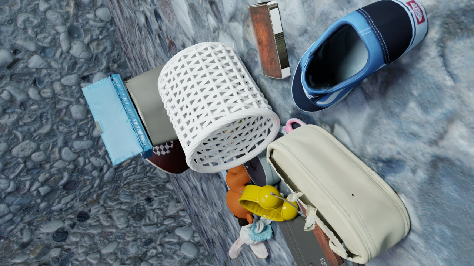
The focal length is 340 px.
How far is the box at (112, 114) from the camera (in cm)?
89.6
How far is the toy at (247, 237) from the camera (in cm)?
102.5
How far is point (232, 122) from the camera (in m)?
0.784
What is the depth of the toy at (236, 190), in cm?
93.2
